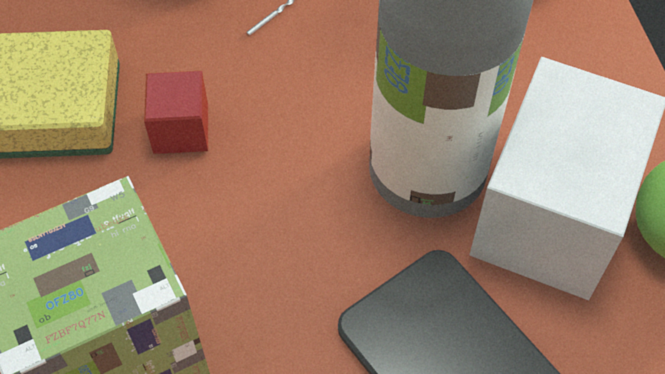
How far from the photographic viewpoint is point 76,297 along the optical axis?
1.272ft

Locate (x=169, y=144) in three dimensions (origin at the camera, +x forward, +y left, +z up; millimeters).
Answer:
(569, 94, 25)

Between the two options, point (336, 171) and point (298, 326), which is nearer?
point (298, 326)

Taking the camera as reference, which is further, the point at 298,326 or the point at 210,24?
the point at 210,24

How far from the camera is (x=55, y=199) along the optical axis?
1.846ft

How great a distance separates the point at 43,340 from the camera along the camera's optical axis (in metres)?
0.38

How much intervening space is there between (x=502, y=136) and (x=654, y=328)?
140mm

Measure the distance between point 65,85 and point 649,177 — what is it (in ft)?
1.07

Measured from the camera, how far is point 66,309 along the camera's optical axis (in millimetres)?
385

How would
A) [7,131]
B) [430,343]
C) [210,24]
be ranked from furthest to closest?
[210,24], [7,131], [430,343]

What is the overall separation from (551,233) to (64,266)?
0.24 metres

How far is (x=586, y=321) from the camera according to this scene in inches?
20.65

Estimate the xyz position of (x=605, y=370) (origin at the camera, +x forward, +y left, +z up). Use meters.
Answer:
(0.511, -0.141, -0.095)

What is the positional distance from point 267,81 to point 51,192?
14.4cm

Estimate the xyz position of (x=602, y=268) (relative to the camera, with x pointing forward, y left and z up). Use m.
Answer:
(0.499, -0.136, -0.041)

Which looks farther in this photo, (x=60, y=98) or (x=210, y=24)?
(x=210, y=24)

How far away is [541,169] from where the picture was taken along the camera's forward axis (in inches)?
19.14

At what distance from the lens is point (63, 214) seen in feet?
1.33

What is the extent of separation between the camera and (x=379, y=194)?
564 mm

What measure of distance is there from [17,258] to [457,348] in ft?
0.75

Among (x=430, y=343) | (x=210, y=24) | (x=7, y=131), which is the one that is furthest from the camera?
(x=210, y=24)

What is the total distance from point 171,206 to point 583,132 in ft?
0.76

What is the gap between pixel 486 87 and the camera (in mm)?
457
